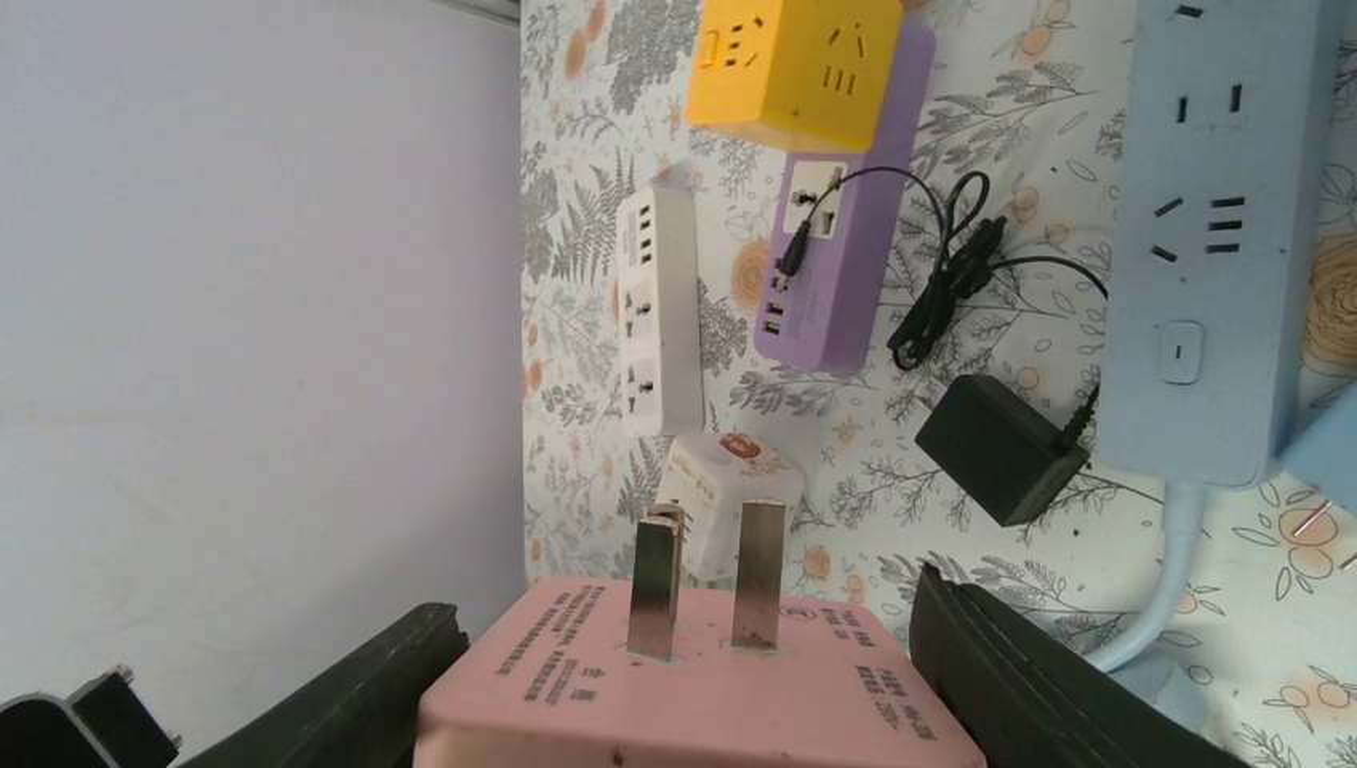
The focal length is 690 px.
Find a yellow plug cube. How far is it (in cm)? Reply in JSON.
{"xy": [794, 56], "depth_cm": 25.3}
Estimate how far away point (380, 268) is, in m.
0.660
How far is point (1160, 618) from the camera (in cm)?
21.2
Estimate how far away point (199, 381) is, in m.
0.574
